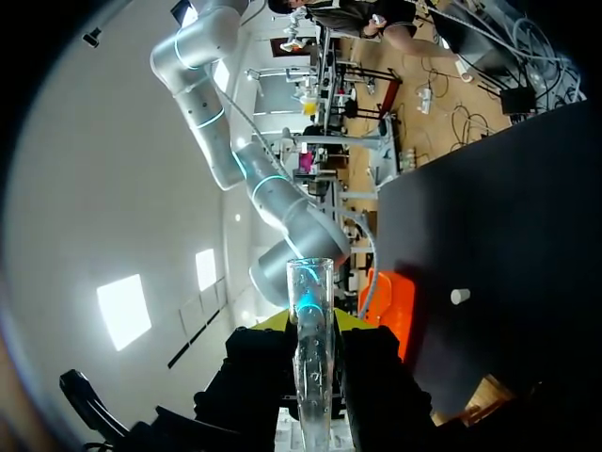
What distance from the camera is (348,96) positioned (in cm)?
334.2

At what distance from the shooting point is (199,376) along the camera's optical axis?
2.108 metres

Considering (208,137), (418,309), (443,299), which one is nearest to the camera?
(443,299)

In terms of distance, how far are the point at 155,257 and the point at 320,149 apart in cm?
404.5

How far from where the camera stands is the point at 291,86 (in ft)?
16.235

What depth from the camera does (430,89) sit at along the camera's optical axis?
106.9cm

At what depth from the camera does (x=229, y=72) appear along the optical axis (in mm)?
2962

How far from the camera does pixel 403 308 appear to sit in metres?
0.367

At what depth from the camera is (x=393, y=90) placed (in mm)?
1600

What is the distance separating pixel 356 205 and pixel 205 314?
3.197 metres

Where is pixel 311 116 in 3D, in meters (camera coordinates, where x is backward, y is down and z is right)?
(-4.887, -3.354, 0.023)

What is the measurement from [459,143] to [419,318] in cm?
123.5

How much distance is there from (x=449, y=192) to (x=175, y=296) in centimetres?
275.6

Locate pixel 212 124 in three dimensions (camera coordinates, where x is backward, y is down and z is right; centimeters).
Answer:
(-39.0, -27.2, -24.2)

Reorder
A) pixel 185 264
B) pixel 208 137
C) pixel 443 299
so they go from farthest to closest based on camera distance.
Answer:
1. pixel 185 264
2. pixel 208 137
3. pixel 443 299

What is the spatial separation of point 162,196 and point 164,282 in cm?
100.3

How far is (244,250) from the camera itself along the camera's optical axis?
15.602 ft

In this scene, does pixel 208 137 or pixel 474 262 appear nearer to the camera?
pixel 474 262

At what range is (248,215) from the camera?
16.985 ft

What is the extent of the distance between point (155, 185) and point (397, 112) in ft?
9.154

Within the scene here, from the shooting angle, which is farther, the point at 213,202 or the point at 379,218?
the point at 213,202

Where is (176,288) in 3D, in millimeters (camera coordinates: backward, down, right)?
(-2077, 672, -1723)

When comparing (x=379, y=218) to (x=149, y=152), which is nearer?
(x=379, y=218)
